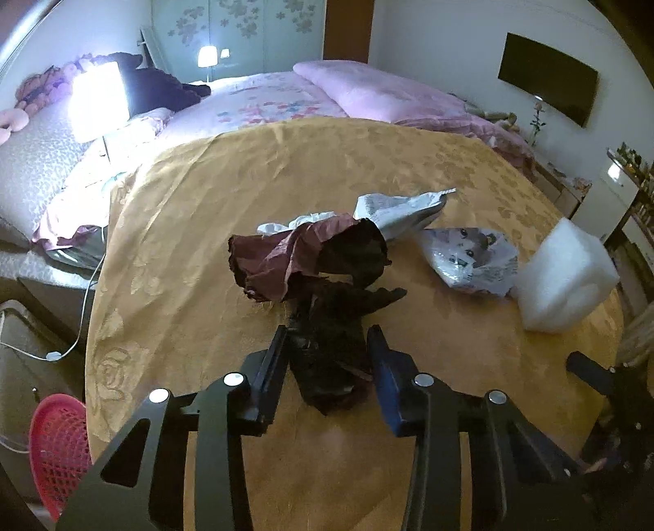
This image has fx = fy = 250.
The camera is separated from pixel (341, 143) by 288 millimeters.
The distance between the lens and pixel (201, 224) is 179 millimeters.
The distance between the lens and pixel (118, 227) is 174 millimeters.
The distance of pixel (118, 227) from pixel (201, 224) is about 97 millimeters.
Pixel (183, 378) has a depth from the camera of 109 millimeters.
